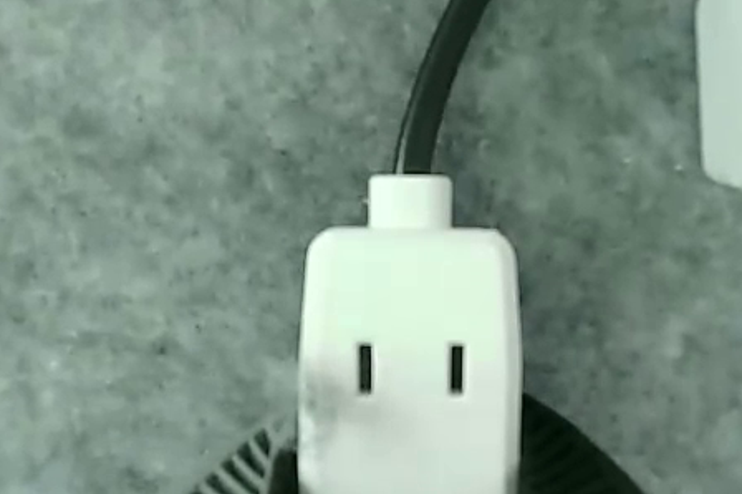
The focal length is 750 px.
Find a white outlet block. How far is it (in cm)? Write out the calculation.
Position in the image: (409, 340)
Edges: (298, 384), (520, 384)
Span in the image = 520 - 298 = 222 px
True span ≈ 2.9 cm
Depth = focal length × true span / span in the image = 750 × 2.9 / 222 = 9.8 cm
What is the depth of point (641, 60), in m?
0.117
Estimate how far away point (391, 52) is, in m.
0.112
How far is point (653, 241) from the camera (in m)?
0.125
